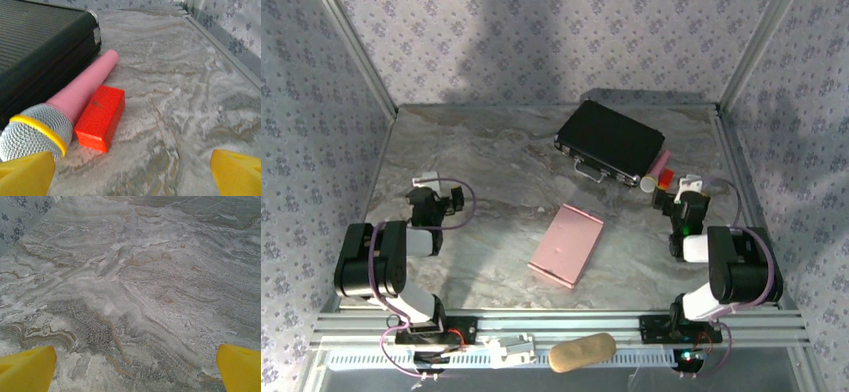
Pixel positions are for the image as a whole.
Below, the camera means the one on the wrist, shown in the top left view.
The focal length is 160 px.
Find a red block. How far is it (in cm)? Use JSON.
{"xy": [101, 117], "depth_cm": 14.7}
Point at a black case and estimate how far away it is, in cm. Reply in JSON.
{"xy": [36, 49], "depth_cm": 15.5}
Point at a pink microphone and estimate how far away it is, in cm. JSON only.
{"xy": [77, 96], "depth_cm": 16.4}
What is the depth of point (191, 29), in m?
0.318
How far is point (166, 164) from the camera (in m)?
0.148
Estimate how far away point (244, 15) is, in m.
0.306
